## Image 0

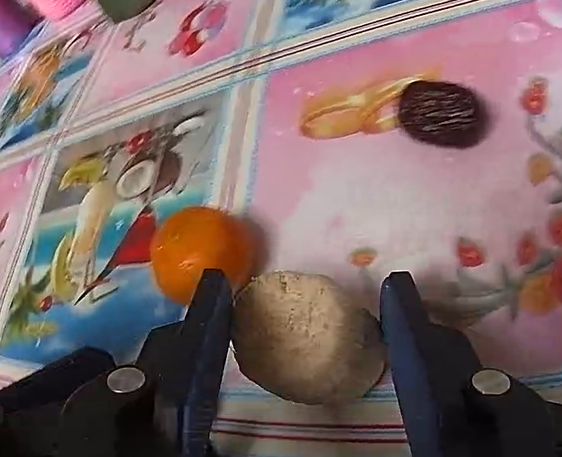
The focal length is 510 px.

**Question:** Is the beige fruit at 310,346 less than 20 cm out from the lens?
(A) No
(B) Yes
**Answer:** (B)

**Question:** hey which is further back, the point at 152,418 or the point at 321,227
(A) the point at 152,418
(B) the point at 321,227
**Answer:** (B)

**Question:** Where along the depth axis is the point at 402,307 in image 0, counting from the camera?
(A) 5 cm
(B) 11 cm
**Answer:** (B)

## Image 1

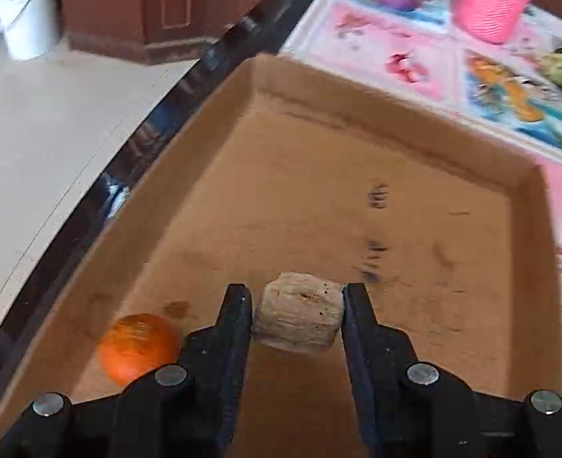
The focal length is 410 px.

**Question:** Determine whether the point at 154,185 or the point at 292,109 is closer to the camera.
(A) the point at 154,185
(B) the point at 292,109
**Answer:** (A)

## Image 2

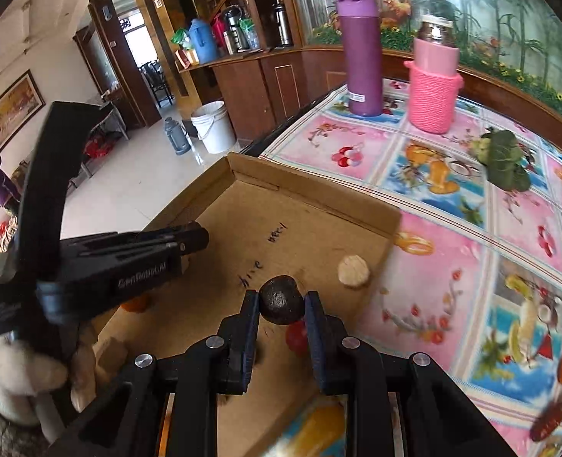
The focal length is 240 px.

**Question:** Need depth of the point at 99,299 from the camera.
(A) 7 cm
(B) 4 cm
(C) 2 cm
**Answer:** (A)

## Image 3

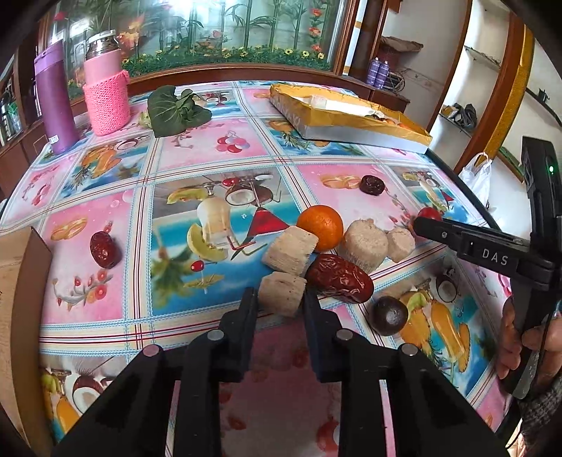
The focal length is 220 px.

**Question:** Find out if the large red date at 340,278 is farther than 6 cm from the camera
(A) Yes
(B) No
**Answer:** (A)

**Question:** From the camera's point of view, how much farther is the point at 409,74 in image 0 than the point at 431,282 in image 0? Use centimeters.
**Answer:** 4 cm.

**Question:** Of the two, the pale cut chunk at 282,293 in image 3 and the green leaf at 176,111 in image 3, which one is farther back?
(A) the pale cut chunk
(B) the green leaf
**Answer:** (B)

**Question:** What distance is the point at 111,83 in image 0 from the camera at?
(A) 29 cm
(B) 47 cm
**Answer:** (A)

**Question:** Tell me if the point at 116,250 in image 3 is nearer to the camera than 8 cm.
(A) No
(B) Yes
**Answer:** (A)

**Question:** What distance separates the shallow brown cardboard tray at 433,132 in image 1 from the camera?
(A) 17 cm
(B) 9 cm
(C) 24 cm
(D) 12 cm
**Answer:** (C)

